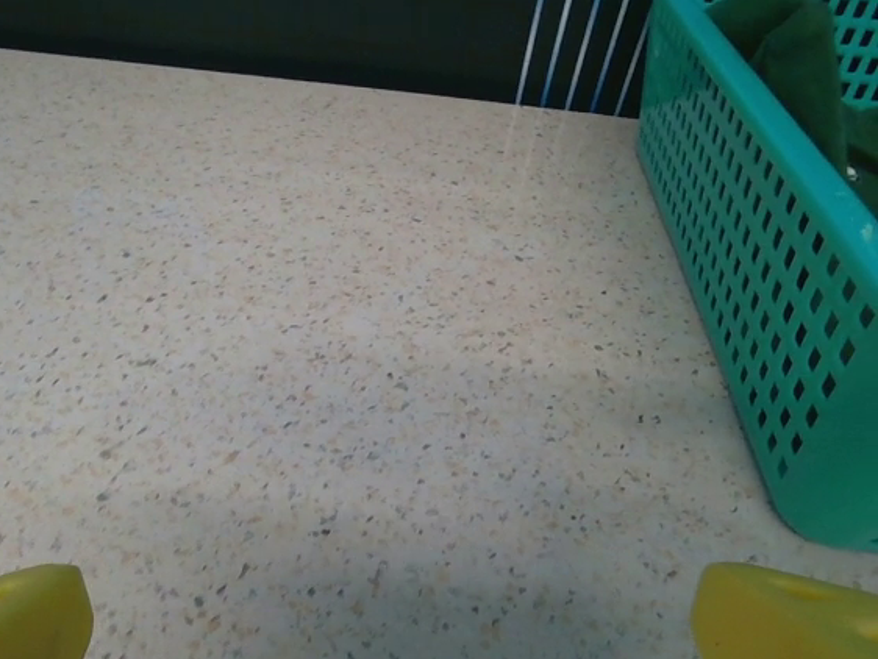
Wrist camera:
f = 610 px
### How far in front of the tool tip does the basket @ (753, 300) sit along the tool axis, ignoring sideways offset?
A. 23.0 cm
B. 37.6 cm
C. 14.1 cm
C

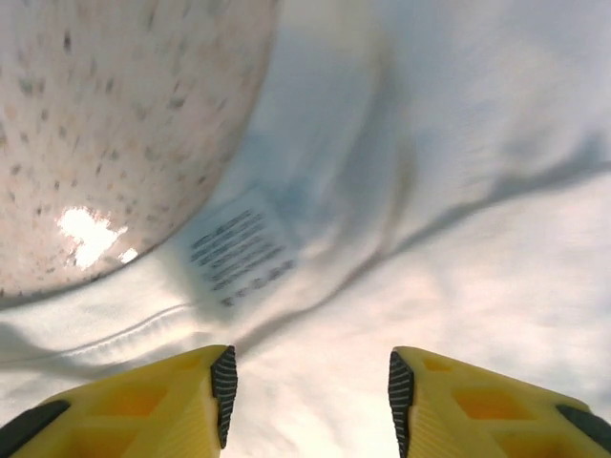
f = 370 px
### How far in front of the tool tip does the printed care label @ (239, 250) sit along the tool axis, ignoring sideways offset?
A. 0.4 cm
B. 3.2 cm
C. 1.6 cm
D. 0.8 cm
B

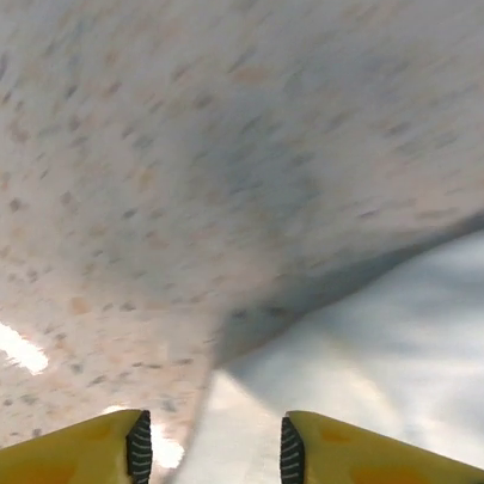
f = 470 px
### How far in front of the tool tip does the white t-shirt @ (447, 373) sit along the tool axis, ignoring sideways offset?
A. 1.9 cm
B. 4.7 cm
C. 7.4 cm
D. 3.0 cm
D

